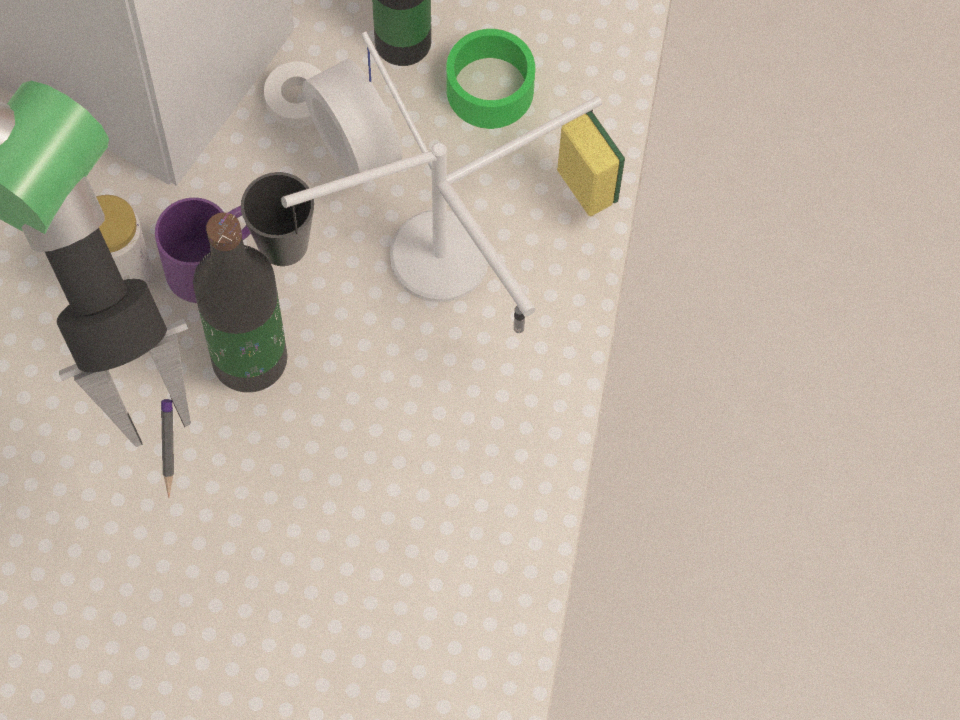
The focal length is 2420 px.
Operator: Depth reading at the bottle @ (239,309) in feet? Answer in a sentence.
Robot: I'd say 7.3 feet.
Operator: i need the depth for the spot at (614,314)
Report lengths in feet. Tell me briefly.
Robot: 8.0 feet, roughly.
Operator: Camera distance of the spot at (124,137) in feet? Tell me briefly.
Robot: Maybe 8.0 feet.
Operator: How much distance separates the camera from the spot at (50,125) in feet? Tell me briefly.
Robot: 6.4 feet or so.
